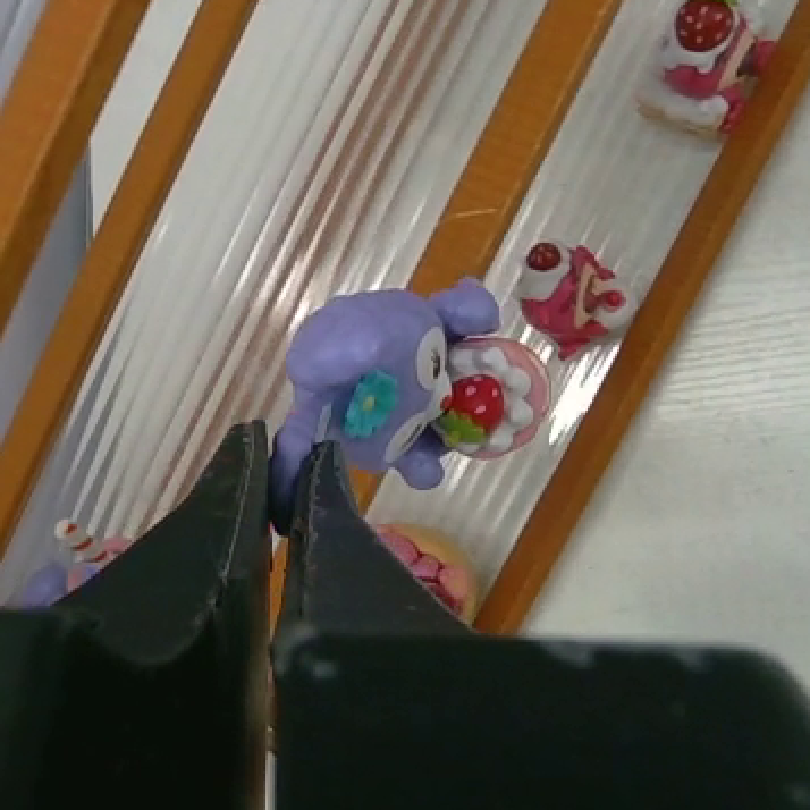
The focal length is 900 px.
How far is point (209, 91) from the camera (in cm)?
32.0
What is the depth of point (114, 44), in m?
0.171
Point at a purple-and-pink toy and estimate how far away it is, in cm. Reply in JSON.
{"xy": [370, 377], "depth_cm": 16.3}
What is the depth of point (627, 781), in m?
0.030
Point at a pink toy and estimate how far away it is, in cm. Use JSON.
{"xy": [495, 409], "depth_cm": 18.6}
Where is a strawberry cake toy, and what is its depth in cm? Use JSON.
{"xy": [713, 53], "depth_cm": 34.0}
